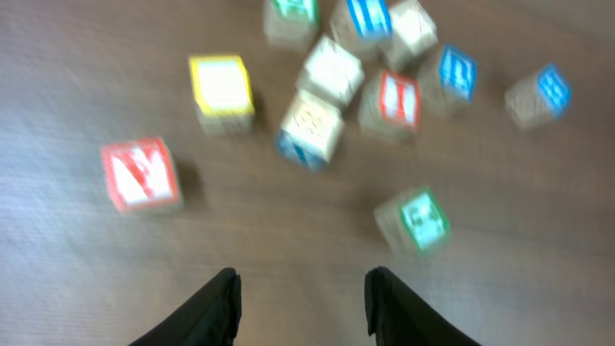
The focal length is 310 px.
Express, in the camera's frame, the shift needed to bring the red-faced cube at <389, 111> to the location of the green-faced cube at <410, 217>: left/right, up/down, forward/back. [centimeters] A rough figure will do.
1cm right, 7cm down, 2cm back
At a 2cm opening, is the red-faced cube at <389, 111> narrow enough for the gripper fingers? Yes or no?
No
